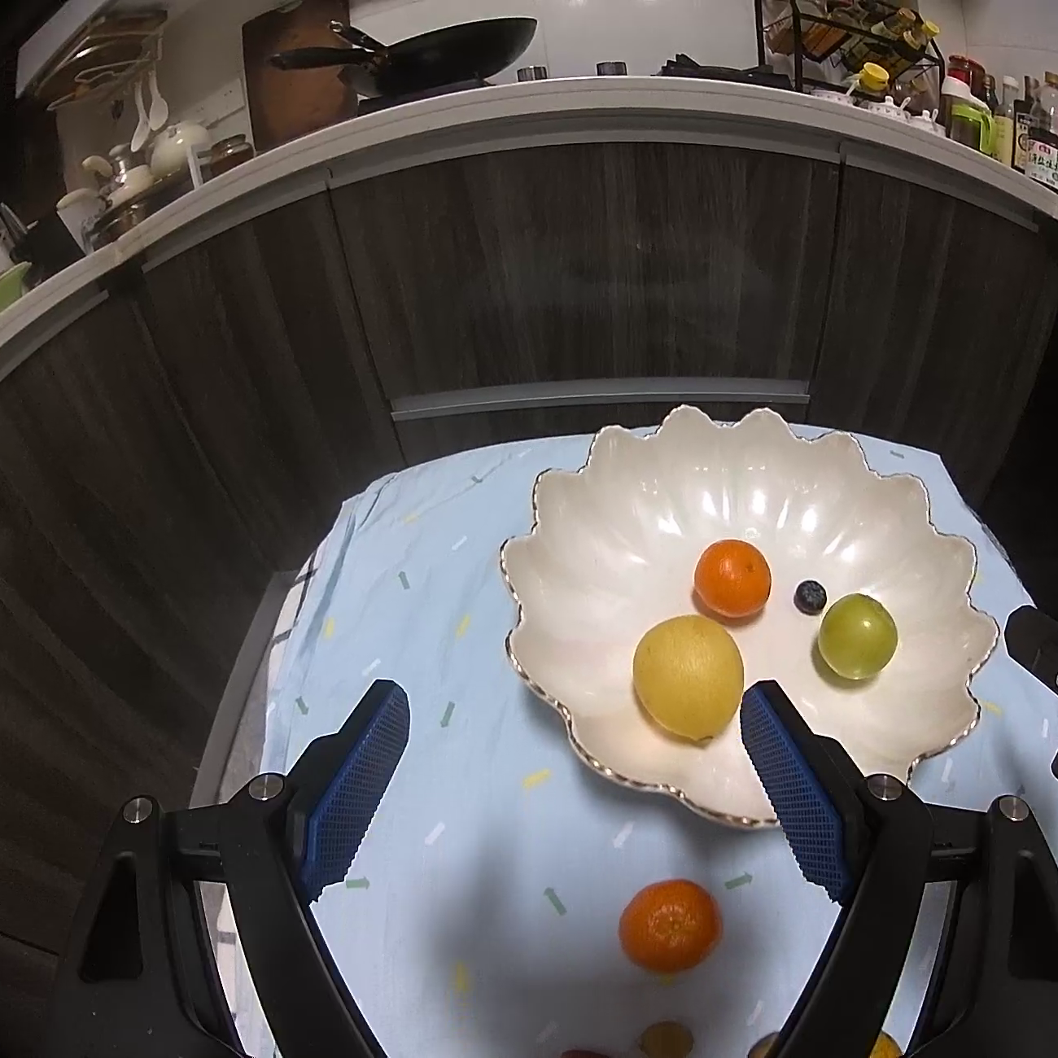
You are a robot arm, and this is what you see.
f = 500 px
If this photo were flipped left-to-right, on which side would the blueberry seen at (808, 596) appear, left or right?
left
A point one quarter of the way from the green fruit seen at (858, 633) toward the lemon seen at (686, 659) lies on which side of the green fruit seen at (858, 633), right or left?
left
If the green fruit seen at (858, 633) and the lemon seen at (686, 659) exchange spots in this image, where does the lemon seen at (686, 659) sit relative to the green fruit seen at (858, 633), right or left?
right
